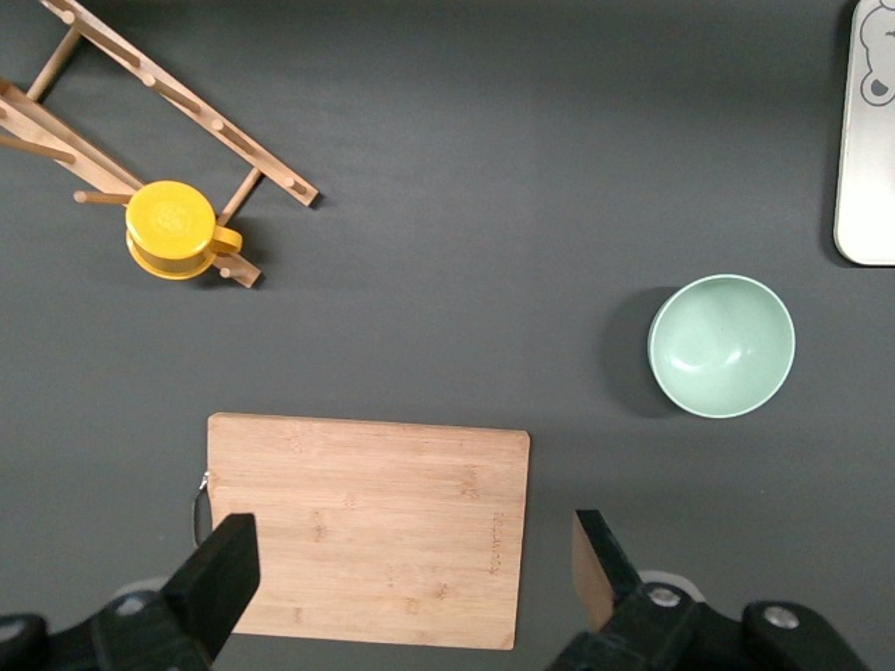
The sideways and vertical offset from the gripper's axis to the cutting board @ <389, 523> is 2.2 in to the left and 6.4 in down.
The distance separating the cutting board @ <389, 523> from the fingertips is 16.7 in.
